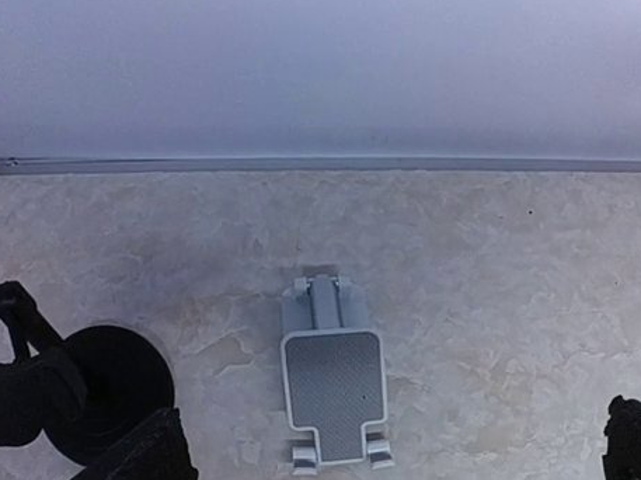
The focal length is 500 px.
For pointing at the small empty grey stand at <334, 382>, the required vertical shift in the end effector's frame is down.
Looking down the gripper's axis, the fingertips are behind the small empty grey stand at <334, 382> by 15.4 cm.
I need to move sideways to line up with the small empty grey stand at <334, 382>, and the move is 3.7 cm left.
